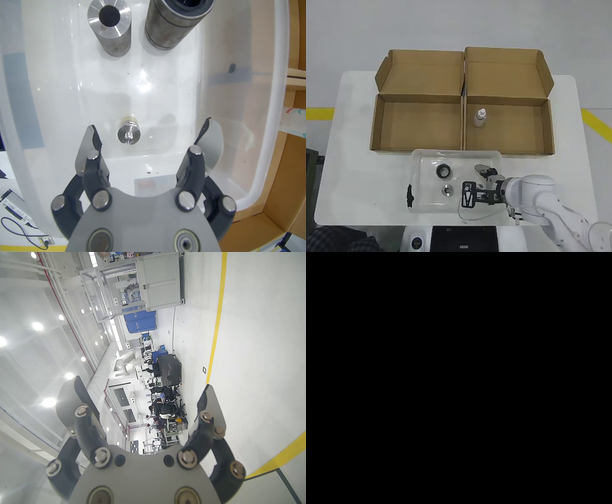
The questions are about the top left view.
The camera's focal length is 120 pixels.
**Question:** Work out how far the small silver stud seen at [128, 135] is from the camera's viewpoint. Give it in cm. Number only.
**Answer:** 12.5

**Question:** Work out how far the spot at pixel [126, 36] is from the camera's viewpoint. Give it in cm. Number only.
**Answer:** 11.1

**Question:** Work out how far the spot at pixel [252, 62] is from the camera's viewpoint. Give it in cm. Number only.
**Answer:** 9.1

